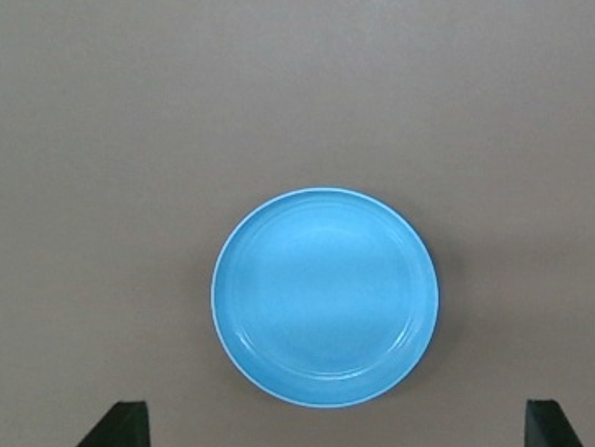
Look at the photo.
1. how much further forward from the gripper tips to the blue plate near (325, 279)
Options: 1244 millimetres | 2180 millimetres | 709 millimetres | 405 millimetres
405 millimetres
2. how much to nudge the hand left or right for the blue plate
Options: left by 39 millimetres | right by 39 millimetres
left by 39 millimetres
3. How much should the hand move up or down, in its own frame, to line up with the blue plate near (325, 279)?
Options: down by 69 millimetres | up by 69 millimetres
down by 69 millimetres
